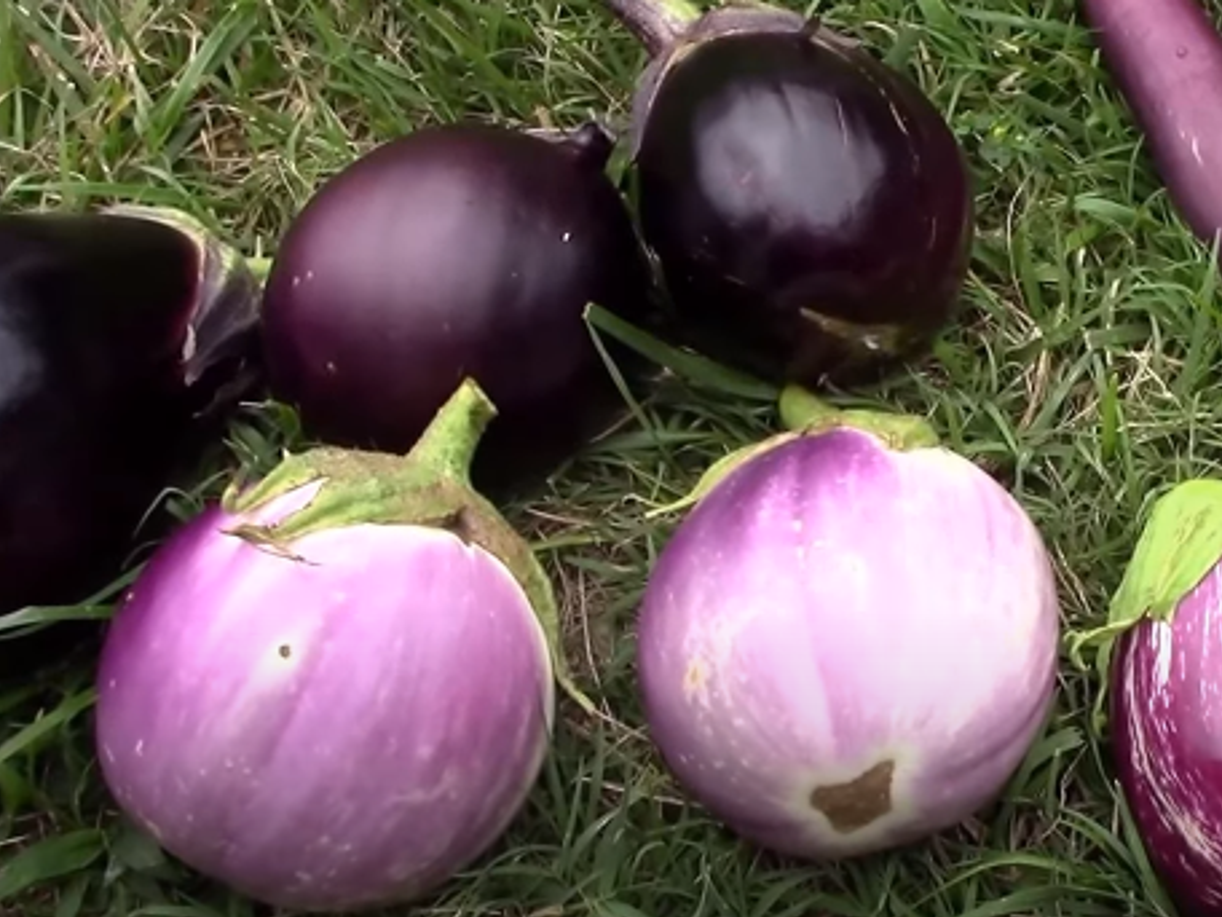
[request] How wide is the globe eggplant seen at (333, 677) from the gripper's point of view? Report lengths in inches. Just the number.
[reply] 4.2
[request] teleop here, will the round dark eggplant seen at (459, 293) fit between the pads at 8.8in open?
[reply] Yes.
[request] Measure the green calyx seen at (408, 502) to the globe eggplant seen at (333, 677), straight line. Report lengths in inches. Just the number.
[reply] 2.1
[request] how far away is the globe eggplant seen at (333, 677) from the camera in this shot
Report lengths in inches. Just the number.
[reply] 30.4
